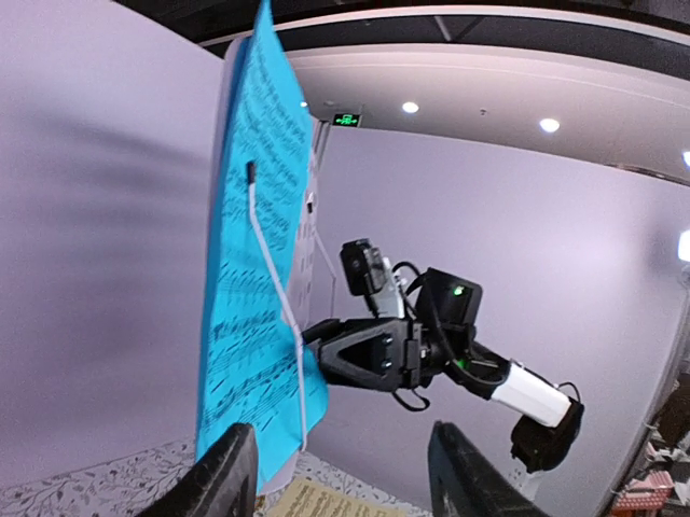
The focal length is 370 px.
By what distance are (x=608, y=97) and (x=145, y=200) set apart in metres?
2.690

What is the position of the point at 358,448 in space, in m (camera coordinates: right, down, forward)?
(0.046, 0.549, 0.939)

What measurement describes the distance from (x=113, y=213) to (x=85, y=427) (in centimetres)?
45.7

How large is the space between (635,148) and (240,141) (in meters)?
3.382

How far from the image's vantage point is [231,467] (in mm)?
71

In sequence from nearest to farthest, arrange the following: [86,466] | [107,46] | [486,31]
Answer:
1. [107,46]
2. [86,466]
3. [486,31]

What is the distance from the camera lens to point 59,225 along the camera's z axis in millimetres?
495

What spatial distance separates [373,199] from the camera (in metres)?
0.963

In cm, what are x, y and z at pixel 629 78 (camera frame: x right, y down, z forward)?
(174.9, -107.4, 158.6)

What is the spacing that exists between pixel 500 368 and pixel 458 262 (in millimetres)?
469

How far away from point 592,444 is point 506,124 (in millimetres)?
2857

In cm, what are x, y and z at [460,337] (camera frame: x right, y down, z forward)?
(13.3, 9.4, 39.1)

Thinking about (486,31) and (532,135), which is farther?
(532,135)

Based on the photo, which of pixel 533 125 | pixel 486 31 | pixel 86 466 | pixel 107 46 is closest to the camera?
pixel 107 46

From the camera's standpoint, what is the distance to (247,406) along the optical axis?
20.2cm

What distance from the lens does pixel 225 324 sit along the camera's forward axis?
179mm

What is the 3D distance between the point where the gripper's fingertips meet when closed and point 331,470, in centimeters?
95.0

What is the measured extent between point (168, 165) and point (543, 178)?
32.18 inches

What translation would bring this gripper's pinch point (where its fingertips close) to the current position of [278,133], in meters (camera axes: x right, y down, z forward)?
(-0.043, -0.134, 0.143)

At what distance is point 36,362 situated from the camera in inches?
19.11

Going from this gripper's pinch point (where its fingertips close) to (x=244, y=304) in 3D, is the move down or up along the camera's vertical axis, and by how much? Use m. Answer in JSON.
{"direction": "up", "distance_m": 0.024}

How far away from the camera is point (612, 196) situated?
2.194ft

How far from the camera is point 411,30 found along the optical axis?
218.4 centimetres

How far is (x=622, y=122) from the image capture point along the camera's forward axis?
2.072 m

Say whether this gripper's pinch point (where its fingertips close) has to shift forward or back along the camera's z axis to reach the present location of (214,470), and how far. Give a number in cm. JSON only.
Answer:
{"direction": "back", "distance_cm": 2.7}

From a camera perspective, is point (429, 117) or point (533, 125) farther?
point (429, 117)

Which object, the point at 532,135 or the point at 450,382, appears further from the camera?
the point at 532,135
